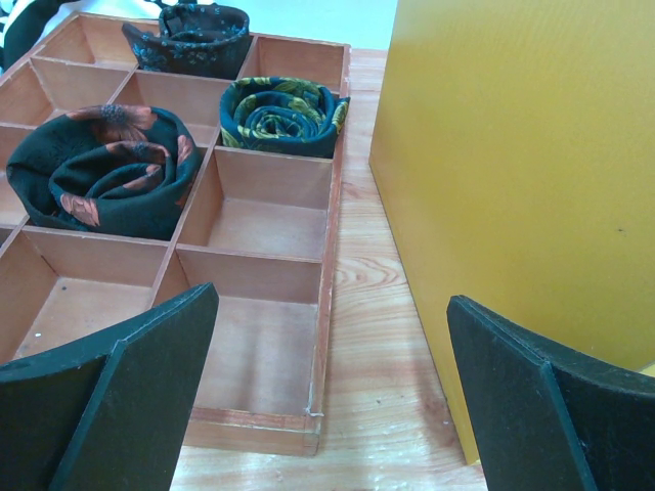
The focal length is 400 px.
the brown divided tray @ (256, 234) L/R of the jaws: left
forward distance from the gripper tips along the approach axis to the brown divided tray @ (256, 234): 108mm
